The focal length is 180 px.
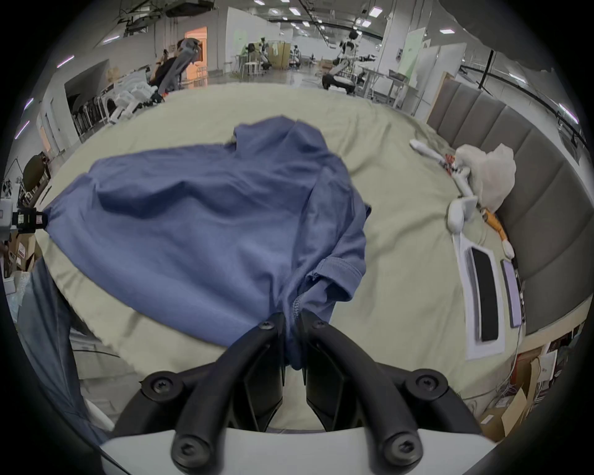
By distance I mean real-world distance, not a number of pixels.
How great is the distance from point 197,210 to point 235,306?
114 millimetres

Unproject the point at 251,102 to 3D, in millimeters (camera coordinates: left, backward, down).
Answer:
(148, -444, -434)

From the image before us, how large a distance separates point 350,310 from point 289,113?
475 mm

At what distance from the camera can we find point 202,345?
0.380ft

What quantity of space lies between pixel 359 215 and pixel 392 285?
0.084 m

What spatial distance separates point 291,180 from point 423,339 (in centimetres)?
23.7

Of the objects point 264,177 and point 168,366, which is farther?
point 264,177

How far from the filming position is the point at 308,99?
0.522 m

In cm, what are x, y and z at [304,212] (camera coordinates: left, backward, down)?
(-0.8, -19.0, -2.8)

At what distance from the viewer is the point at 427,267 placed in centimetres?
18.5

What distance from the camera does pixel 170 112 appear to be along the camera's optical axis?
41.7 cm

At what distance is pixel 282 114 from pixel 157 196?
375 millimetres

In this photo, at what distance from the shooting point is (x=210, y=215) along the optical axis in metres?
0.176

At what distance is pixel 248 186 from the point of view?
0.639ft

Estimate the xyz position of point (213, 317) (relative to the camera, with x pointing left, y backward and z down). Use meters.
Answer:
(0.068, -0.124, 0.065)

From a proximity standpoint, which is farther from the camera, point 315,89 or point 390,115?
point 315,89

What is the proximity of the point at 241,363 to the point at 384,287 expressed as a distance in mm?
156

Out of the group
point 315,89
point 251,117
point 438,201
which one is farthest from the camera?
point 315,89

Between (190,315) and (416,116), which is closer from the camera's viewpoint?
(190,315)

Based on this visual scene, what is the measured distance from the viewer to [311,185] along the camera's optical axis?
205mm

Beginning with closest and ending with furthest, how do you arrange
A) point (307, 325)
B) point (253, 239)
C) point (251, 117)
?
point (307, 325)
point (253, 239)
point (251, 117)

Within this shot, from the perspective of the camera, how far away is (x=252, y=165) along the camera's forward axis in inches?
8.91

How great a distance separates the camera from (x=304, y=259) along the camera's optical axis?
0.145 meters
